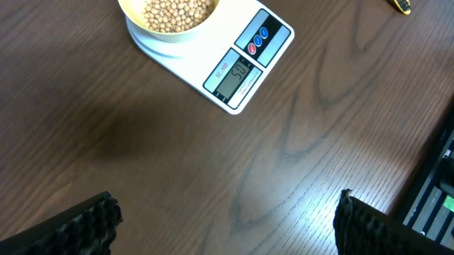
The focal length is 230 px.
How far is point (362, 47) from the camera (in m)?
0.343
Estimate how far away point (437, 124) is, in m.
0.332
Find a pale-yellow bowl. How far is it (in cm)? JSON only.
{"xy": [175, 37], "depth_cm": 26.6}
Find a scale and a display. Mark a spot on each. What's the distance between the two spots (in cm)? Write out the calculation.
Scale: pixel (223, 61), depth ≈ 31.0 cm
Display: pixel (240, 70), depth ≈ 31.2 cm
Difference in the image plane ≈ 2.6 cm
Depth difference = 31.2 − 31.0 = 0.2 cm
Total distance = √(difference in the image plane² + depth difference²) = √(2.6² + 0.2²) = 2.6 cm
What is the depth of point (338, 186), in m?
0.316
